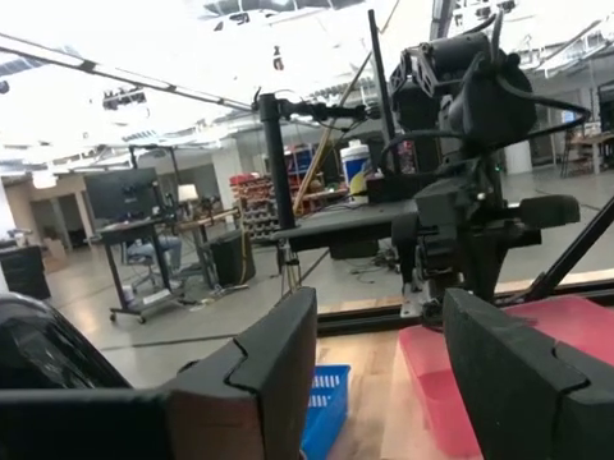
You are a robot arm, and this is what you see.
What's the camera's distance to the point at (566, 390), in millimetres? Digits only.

55

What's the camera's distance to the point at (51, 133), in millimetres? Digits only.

4996

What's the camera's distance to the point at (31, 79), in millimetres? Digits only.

4843

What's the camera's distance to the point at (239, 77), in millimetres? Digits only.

4693

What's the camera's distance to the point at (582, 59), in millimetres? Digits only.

4126

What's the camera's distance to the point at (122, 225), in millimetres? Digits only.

3899

